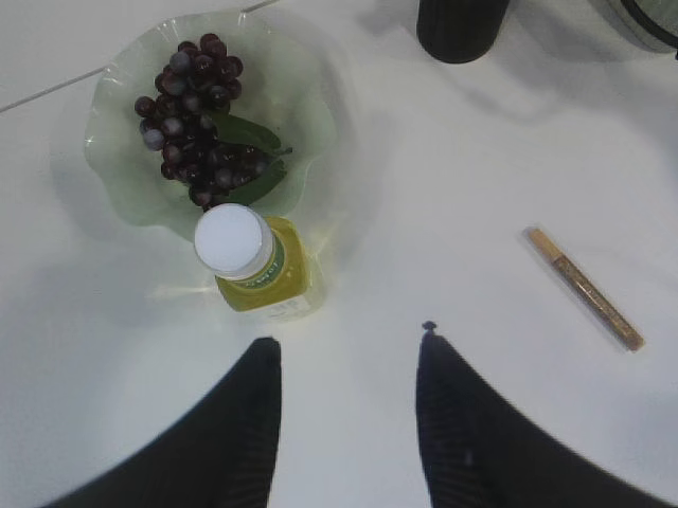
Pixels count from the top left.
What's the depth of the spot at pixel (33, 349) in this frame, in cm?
In camera coordinates, the spot at pixel (33, 349) has a depth of 48.0 centimetres.
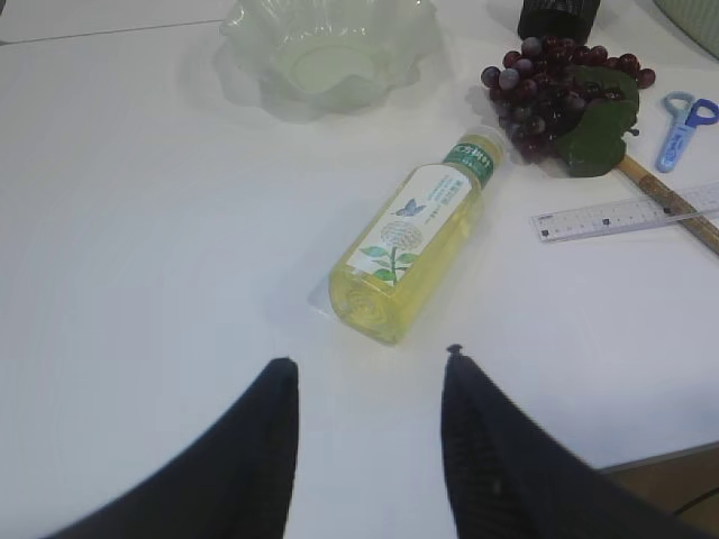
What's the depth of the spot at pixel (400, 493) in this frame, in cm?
In camera coordinates, the spot at pixel (400, 493) has a depth of 33.6 centimetres.
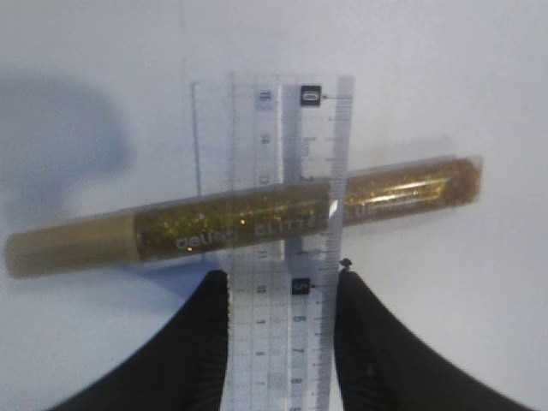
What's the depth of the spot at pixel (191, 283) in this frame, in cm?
In camera coordinates, the spot at pixel (191, 283) has a depth of 12.5 centimetres.
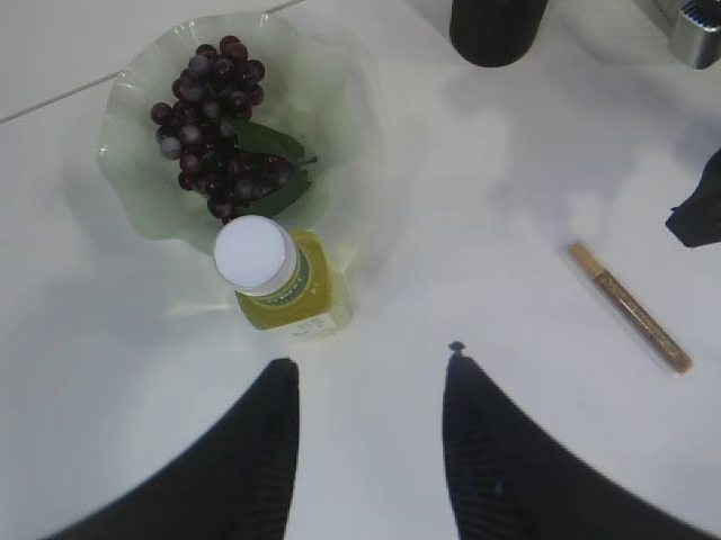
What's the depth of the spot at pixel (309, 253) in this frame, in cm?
In camera coordinates, the spot at pixel (309, 253) has a depth of 34.0 centimetres.
